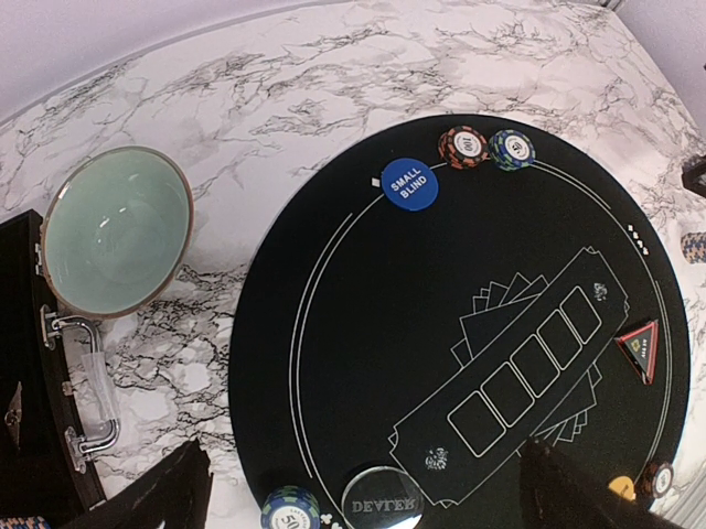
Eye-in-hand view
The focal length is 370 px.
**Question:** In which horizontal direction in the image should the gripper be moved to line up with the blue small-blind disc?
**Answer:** right

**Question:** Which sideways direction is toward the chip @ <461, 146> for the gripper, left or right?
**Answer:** right

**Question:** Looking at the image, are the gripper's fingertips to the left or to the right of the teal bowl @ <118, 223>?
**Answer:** right

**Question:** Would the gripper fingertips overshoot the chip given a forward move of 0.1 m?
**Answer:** No.

